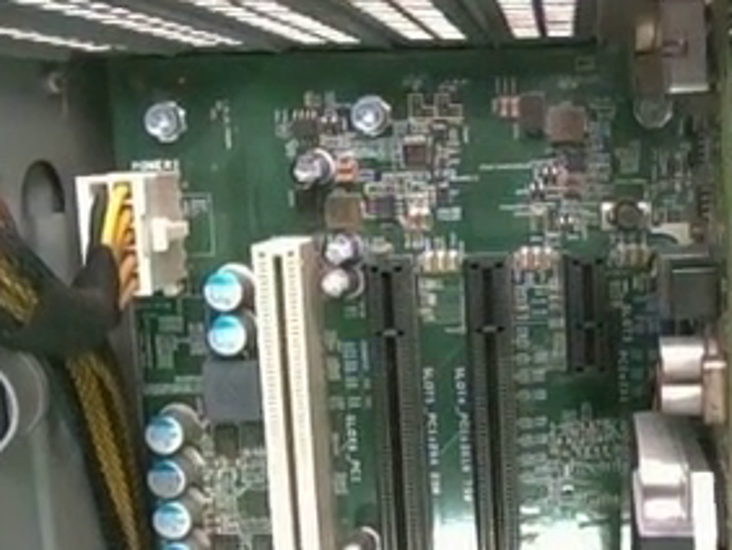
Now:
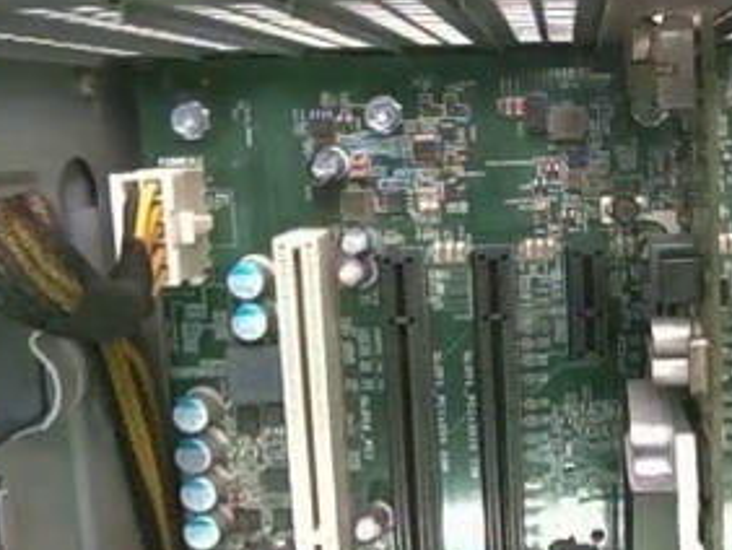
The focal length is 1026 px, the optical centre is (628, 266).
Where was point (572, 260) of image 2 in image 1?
[571, 269]
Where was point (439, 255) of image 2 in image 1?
[431, 264]
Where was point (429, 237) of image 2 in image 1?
[419, 245]
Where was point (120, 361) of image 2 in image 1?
[88, 378]
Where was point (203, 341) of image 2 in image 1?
[178, 356]
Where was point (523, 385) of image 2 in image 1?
[518, 402]
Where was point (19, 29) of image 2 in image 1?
out of view
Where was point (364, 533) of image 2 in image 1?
out of view
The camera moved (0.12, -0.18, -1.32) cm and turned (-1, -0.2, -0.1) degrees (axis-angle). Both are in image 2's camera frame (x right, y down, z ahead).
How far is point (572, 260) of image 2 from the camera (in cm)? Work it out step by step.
In image 1: (571, 269)
Lens distortion: small
Corrected for the turn = (571, 269) rotated by (1, 0.2, 0.1) degrees = (575, 251)
Shift in y = 251 - 260 = -9 px, too small to triangulate
Depth: about 22.9 cm
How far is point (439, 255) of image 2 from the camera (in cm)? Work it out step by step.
In image 1: (431, 264)
Lens distortion: small
Corrected for the turn = (431, 264) rotated by (1, 0.2, 0.1) degrees = (435, 246)
Shift in y = 246 - 255 = -9 px, too small to triangulate
Depth: about 23.0 cm
